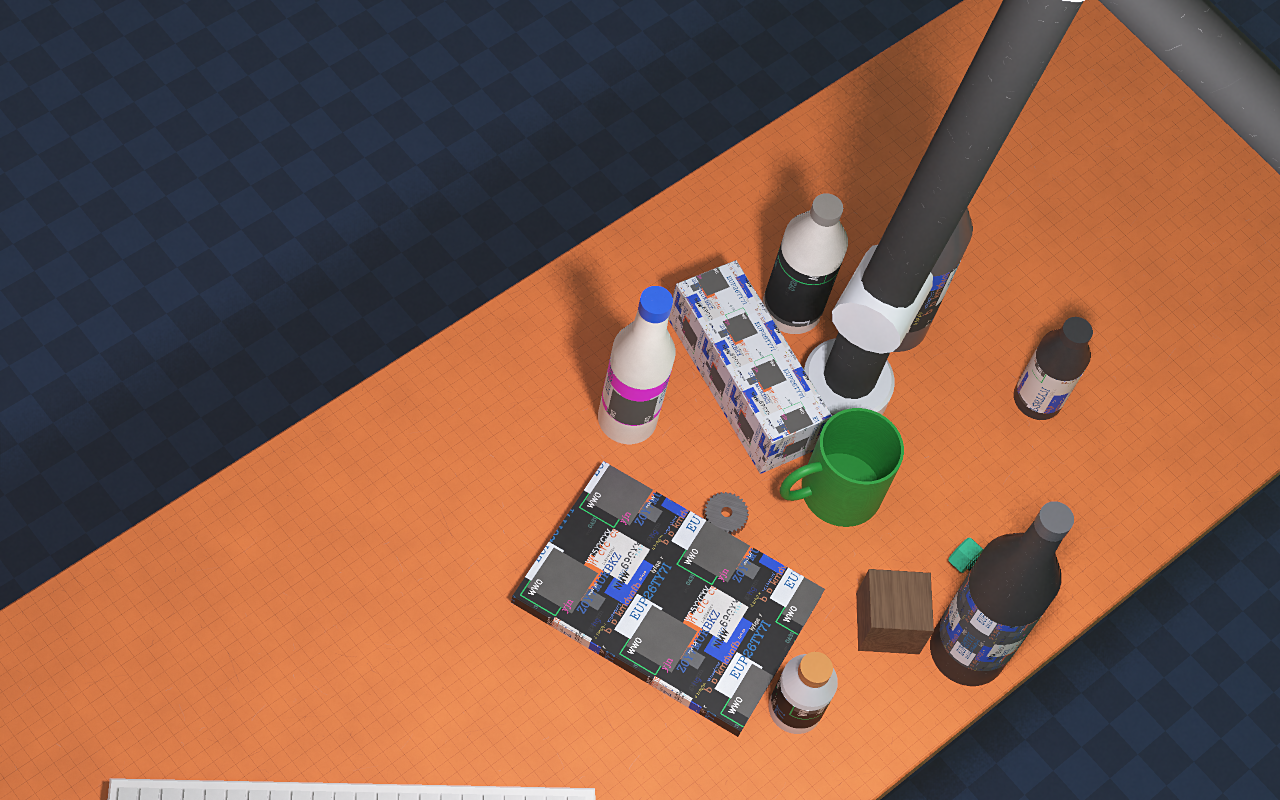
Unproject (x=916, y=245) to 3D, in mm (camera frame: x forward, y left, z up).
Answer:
(1954, -245, 137)

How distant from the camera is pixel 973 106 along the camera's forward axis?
1.773 metres

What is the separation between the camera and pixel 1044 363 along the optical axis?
7.172 ft

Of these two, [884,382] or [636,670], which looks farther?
[884,382]

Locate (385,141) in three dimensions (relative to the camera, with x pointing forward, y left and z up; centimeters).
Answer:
(310.8, 35.9, 36.4)

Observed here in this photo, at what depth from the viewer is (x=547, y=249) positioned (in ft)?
10.023

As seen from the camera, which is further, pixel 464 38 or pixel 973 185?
pixel 464 38

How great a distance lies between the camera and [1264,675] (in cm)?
287.8

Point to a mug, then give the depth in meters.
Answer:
[854,457], 2.215 meters

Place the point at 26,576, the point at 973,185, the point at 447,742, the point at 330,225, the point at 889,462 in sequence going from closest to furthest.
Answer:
the point at 973,185 < the point at 447,742 < the point at 889,462 < the point at 26,576 < the point at 330,225

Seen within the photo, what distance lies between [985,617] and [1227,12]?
1.733m

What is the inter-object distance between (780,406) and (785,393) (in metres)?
0.016

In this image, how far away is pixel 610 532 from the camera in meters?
2.129

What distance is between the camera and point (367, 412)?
217.7cm

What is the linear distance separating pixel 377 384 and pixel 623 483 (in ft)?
0.874

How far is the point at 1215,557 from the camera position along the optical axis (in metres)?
2.952

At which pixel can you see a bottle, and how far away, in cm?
(1001, 600), 195.2 cm

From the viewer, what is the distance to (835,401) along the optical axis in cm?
220.7

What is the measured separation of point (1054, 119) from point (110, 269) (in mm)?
1283
